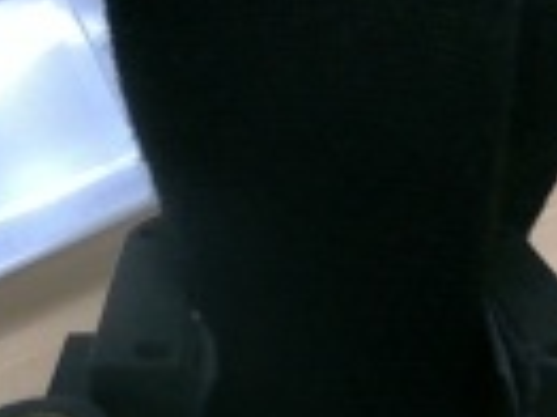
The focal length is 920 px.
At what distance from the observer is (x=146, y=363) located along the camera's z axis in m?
0.075

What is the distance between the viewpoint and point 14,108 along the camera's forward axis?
0.252 meters

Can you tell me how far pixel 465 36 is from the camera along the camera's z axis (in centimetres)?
7.5

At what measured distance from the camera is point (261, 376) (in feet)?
0.276

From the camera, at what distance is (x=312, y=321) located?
0.271 ft

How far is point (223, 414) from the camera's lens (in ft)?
0.279

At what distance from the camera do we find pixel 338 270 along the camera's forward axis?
81mm

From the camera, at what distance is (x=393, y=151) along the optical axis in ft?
0.254

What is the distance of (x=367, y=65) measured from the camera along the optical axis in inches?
2.95
